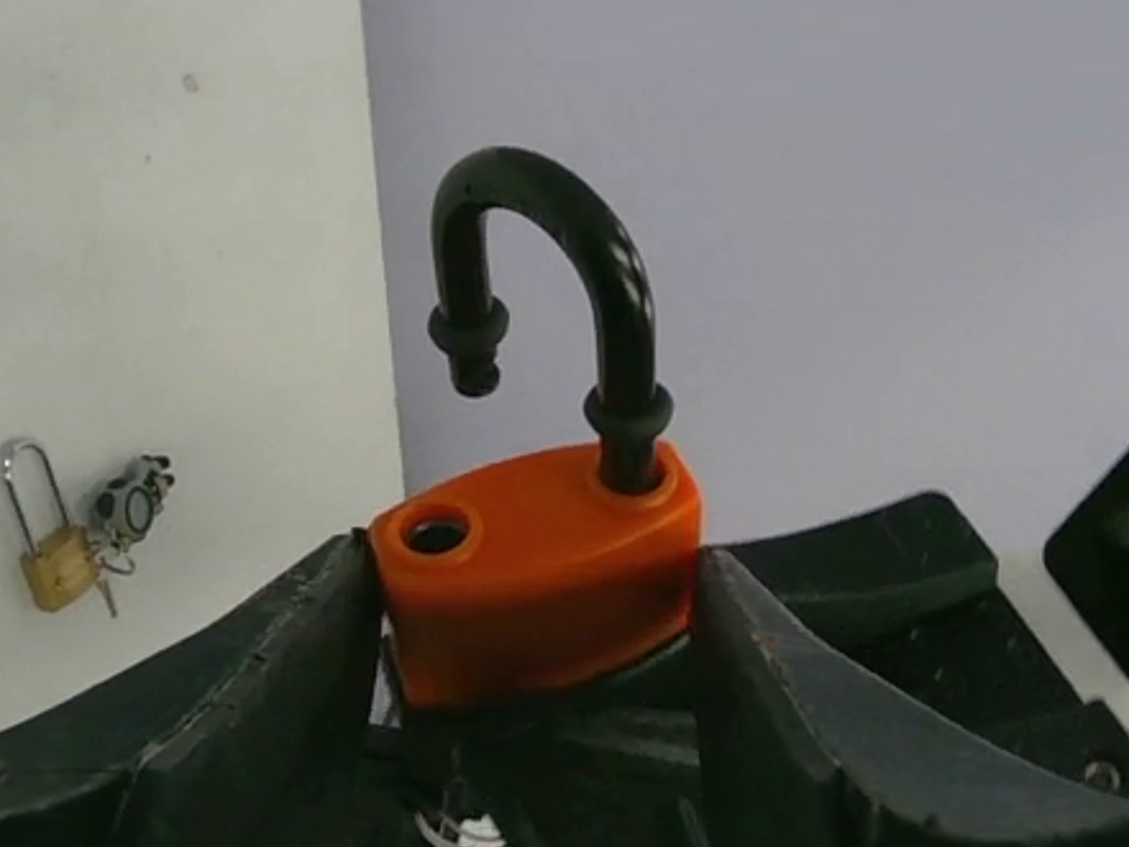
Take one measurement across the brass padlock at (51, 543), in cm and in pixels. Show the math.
Actual size: about 7.4 cm
Opposite edges: (11, 441), (74, 600)
Size in pixels = sqrt((74 - 11)^2 + (600 - 441)^2) = 171 px
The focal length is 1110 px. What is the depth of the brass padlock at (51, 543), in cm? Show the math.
Distance from the camera = focal length * actual size / size in pixels = 1110 * 7.4 / 171 = 48.0 cm
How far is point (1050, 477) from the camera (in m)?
0.700
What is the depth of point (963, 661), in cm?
21.1
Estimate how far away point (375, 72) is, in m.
0.759
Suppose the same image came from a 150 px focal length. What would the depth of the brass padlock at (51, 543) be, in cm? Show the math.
Distance from the camera = focal length * actual size / size in pixels = 150 * 7.4 / 171 = 6.5 cm
